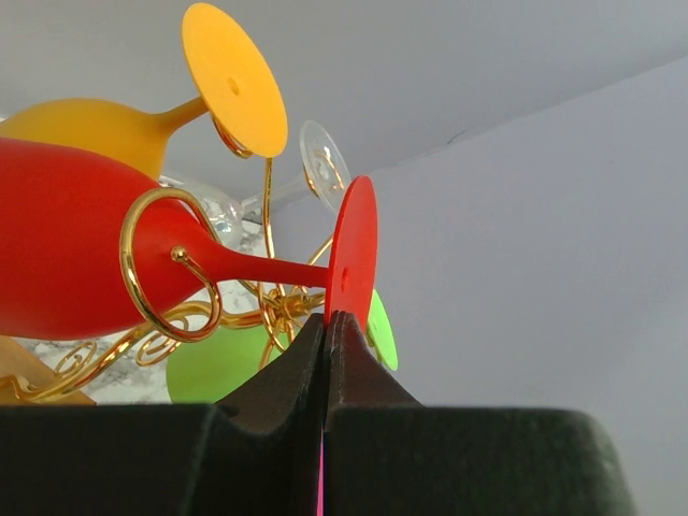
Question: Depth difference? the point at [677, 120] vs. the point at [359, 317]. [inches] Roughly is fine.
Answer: Roughly 21 inches farther from the camera.

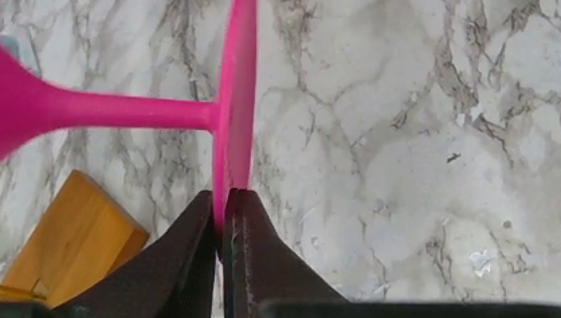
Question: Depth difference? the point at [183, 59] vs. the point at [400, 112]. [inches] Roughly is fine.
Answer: Roughly 6 inches farther from the camera.

